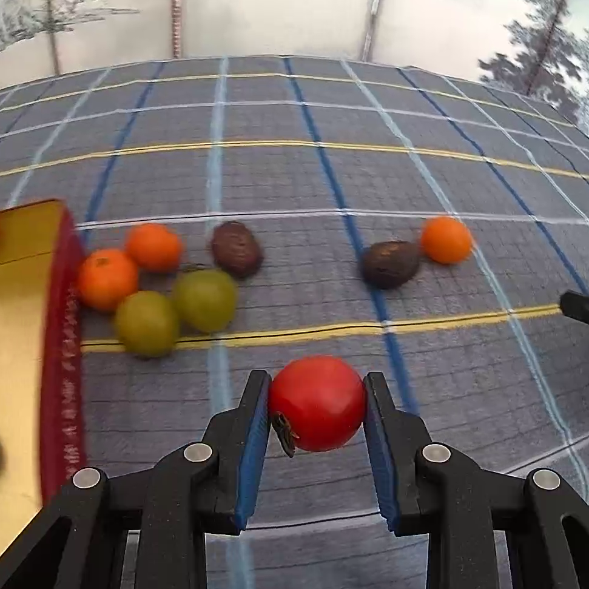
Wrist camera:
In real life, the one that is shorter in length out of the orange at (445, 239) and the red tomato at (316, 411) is the red tomato.
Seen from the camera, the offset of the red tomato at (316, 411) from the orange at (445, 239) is 93 mm left, 67 mm down and 156 mm back.
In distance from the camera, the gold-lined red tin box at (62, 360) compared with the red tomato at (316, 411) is farther.
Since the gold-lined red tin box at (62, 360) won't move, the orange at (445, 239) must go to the left in the image to meet it.
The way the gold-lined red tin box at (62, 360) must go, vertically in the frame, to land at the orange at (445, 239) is up.
